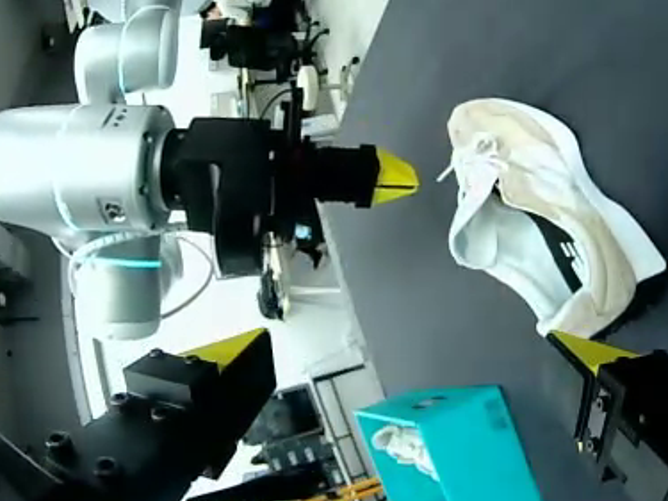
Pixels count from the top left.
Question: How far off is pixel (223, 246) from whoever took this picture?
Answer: Approx. 0.216 metres.

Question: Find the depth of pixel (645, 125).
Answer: Approx. 0.214 metres.

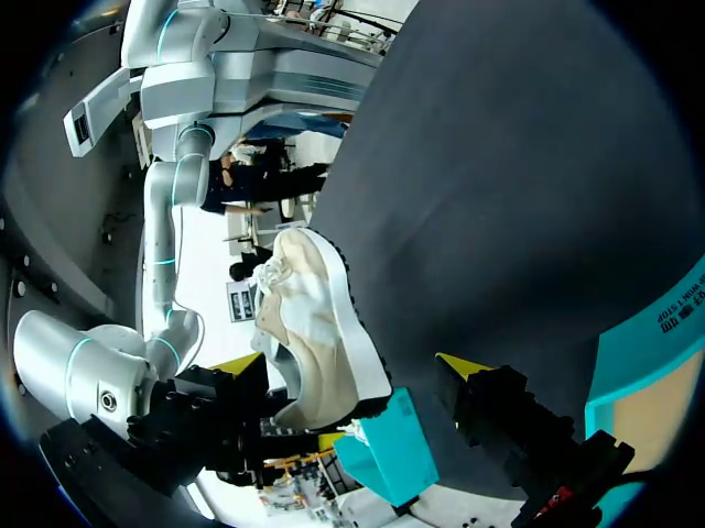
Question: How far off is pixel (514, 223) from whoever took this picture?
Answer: Approx. 0.244 metres.

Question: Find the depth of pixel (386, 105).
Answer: Approx. 0.412 metres.

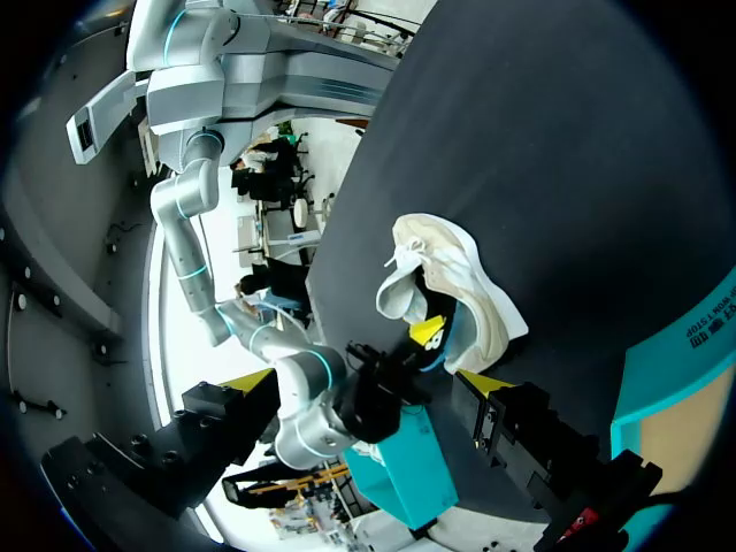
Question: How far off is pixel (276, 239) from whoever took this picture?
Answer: Approx. 3.527 metres.

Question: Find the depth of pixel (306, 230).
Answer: Approx. 3.500 metres.

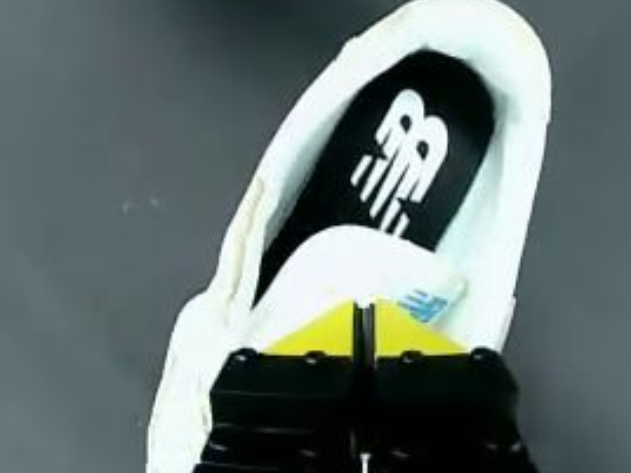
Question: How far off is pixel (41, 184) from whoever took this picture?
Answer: Approx. 0.242 metres.

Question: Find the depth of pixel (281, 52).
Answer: Approx. 0.232 metres.

